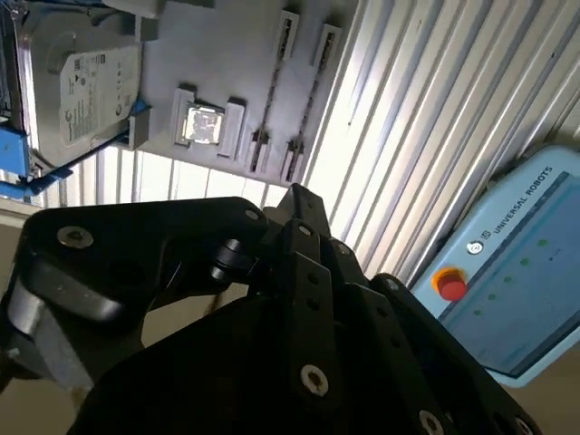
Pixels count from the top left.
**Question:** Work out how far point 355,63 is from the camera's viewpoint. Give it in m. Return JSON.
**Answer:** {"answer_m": 0.326}

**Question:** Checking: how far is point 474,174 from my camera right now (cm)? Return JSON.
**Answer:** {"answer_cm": 37.6}

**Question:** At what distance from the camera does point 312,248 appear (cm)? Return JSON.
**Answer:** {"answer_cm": 11.0}

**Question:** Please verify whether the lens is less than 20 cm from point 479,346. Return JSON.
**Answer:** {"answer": false}

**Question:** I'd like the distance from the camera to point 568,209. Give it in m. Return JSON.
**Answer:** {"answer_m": 0.361}

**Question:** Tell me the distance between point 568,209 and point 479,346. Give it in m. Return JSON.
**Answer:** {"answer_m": 0.206}

